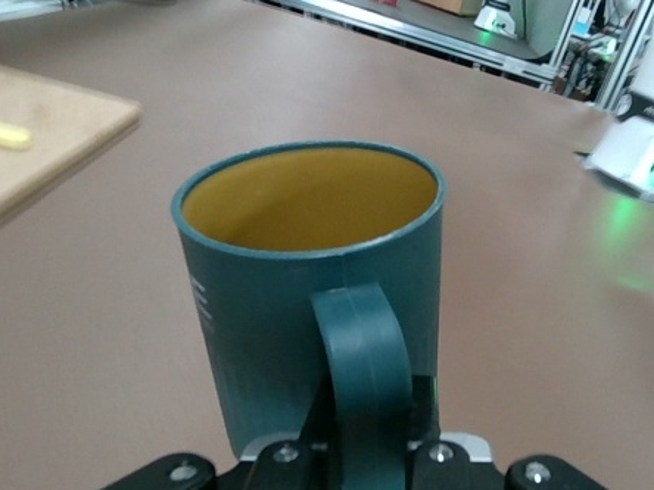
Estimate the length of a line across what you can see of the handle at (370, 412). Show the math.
Actual size ≈ 1.7 cm
Edge pixels: (338, 417), (409, 407)
Size in the image = √((409 − 338)² + (417 − 407)²) = 72 px
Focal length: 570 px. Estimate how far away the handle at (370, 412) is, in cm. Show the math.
Depth = focal length × actual size / size in the image = 570 × 1.7 / 72 = 13.5 cm
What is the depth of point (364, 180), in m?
0.20
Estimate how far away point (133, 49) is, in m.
0.85
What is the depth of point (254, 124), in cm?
70.6
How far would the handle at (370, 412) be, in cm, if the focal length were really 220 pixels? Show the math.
Depth = focal length × actual size / size in the image = 220 × 1.7 / 72 = 5.2 cm
